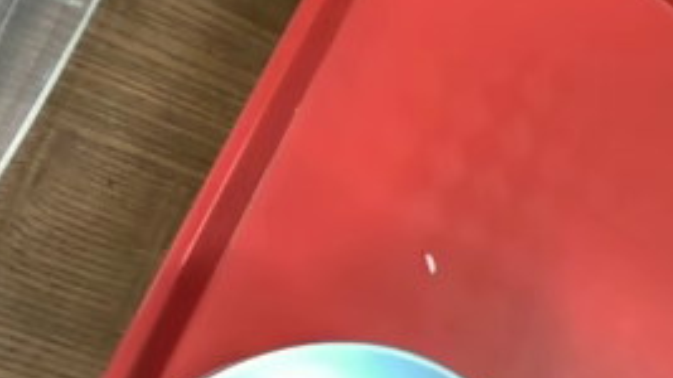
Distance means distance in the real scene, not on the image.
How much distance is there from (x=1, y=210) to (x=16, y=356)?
3.7 cm

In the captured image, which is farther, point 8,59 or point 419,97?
point 419,97

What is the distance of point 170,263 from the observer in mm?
210

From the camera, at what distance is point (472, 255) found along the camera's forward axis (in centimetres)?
25.0

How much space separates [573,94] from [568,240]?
1.88 inches

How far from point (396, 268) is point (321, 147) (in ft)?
0.14

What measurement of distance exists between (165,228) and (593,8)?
0.15 m

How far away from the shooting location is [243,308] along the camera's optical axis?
0.23 meters

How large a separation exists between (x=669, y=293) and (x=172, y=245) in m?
0.17

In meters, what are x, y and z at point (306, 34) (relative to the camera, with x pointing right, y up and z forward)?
(-0.008, 0.041, 0.219)

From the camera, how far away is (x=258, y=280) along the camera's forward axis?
9.08 inches

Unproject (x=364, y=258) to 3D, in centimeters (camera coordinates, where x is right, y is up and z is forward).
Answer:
(0.9, -2.0, 24.0)

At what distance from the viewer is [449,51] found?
248 mm

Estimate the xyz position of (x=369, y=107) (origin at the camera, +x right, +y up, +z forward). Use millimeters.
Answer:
(10, 24, 240)

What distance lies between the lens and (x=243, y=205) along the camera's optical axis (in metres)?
0.23

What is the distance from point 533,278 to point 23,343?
148 mm

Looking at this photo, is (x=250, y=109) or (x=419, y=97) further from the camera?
(x=419, y=97)

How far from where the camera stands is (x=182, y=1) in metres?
0.23

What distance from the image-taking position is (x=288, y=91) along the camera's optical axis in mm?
223

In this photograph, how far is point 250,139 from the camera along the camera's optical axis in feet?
0.71

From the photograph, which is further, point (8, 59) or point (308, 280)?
point (308, 280)
